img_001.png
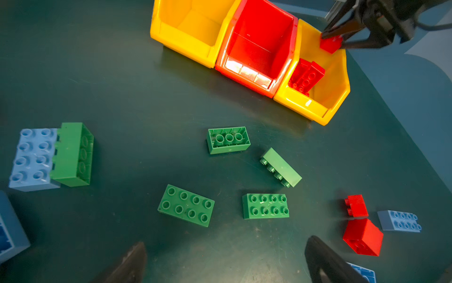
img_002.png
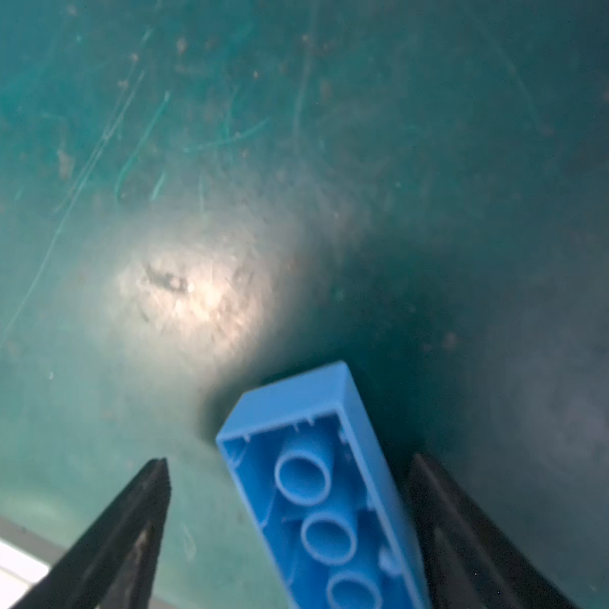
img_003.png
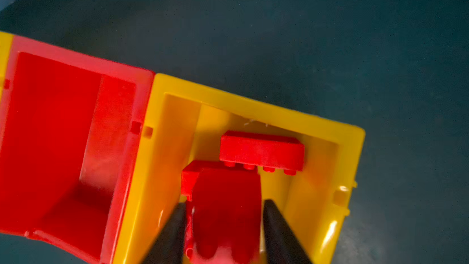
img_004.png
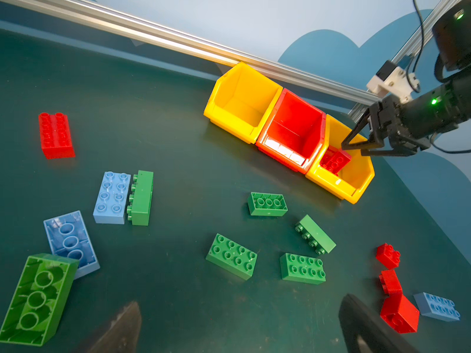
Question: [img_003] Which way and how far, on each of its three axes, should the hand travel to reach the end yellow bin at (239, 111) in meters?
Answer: The displacement from the fingertips to the end yellow bin at (239, 111) in the end-effector frame is 0.014 m to the right, 0.037 m up and 0.033 m forward.

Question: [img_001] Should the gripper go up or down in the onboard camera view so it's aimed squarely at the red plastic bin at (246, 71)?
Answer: In image space, the end effector points at the red plastic bin at (246, 71) after moving up.

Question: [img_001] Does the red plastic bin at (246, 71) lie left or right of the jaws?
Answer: Relative to my fingers, the red plastic bin at (246, 71) is on my right.

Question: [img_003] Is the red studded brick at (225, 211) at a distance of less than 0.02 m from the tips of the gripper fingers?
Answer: Yes

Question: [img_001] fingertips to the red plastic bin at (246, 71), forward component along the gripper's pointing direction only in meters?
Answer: Ignoring sideways offset, the red plastic bin at (246, 71) is ahead of the fingertips along the tool axis by 0.252 m.

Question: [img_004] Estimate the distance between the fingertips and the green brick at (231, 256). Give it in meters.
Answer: Distance from the fingertips to the green brick at (231, 256): 0.170 m.

